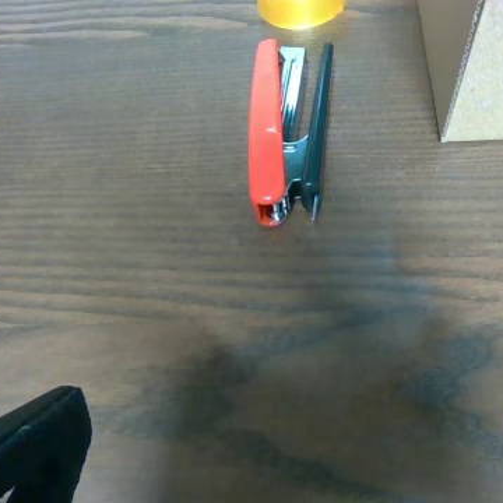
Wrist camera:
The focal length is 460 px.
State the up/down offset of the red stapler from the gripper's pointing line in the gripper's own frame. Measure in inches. 0.9 inches up
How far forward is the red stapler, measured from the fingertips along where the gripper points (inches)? 4.9 inches
